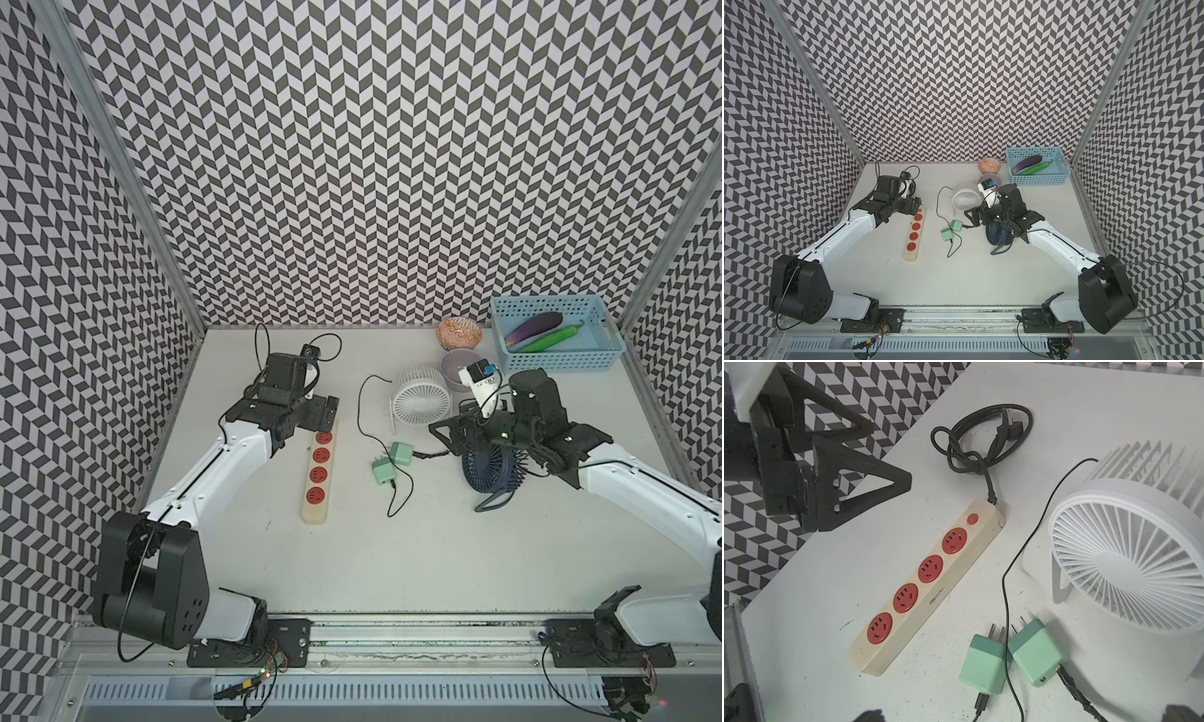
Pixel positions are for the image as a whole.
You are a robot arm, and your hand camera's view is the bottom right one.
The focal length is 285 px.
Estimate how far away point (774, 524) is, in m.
0.56
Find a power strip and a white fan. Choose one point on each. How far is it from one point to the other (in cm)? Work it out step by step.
Power strip: pixel (925, 584), depth ≈ 35.5 cm
White fan: pixel (1134, 560), depth ≈ 18.5 cm
Offset in the image plane ≈ 18.4 cm
Depth offset = 35.5 - 18.5 = 17.0 cm
Total distance = √(offset in the image plane² + depth offset²) = √(18.4² + 17.0²) = 25.1 cm
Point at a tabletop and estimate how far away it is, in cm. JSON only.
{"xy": [1085, 402], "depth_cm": 43.8}
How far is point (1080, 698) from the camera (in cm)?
24.2
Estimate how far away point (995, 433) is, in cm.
48.9
